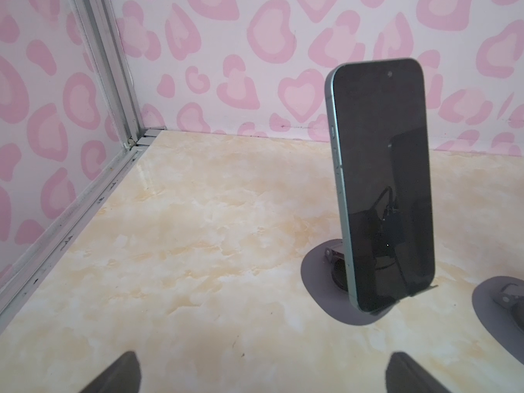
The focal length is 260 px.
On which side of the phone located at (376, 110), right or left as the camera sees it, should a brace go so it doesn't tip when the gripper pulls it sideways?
left
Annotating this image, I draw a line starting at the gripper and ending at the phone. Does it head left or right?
right
